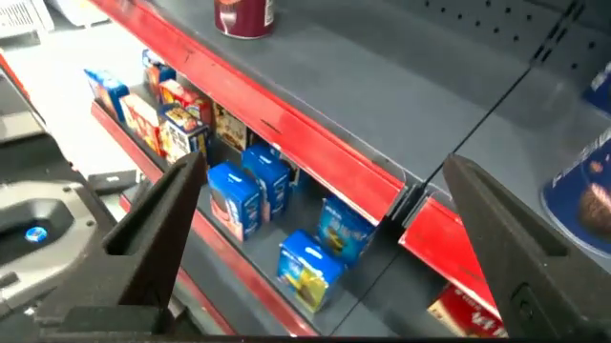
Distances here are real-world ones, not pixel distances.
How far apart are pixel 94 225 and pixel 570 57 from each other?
0.543 m

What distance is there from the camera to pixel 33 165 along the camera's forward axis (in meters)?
0.364

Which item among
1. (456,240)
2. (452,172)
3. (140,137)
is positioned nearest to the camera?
(452,172)

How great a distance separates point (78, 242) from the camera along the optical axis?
0.299 m

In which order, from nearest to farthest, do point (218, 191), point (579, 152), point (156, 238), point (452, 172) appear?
point (156, 238) < point (452, 172) < point (579, 152) < point (218, 191)

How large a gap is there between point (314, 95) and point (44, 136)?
36.0 centimetres

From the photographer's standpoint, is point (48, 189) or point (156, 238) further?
point (48, 189)

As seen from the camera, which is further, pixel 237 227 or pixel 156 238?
pixel 237 227

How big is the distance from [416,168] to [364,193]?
0.043 m

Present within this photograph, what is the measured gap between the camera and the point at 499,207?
0.092 metres

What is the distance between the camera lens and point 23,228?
12.26 inches

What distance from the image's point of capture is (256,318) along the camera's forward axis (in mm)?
851

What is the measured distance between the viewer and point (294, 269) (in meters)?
0.479

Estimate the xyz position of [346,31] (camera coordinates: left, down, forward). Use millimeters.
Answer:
(-50, -164, 364)

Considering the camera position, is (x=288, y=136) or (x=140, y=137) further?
(x=140, y=137)

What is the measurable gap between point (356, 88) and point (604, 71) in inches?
9.50

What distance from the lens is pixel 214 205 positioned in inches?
23.71

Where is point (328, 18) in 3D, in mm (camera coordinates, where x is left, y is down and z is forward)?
(-31, -188, 381)

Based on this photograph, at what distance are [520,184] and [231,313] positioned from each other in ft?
2.697

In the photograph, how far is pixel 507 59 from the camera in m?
0.361

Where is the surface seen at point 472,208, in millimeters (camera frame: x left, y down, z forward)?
(-55, 12, 102)

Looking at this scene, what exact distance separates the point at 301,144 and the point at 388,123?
75 mm

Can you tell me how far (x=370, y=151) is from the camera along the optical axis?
23.8cm
